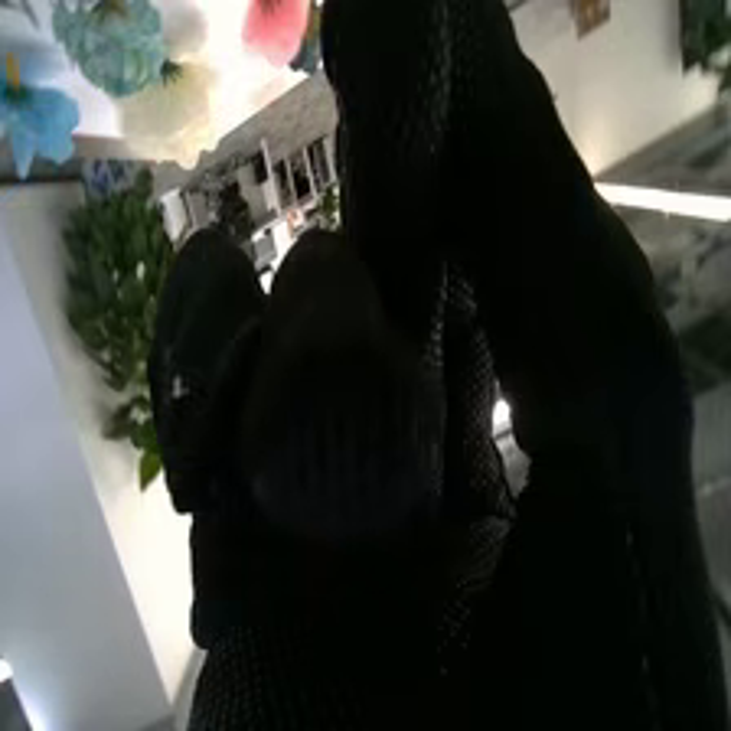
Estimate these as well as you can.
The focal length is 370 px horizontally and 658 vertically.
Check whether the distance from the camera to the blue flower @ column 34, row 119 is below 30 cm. yes
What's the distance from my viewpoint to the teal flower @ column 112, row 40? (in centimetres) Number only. 16.7
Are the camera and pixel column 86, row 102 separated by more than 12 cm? yes
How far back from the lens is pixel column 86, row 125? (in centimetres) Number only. 24.7
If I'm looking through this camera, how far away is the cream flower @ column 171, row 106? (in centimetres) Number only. 23.7
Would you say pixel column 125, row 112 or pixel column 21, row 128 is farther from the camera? pixel column 125, row 112
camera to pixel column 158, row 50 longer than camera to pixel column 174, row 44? no
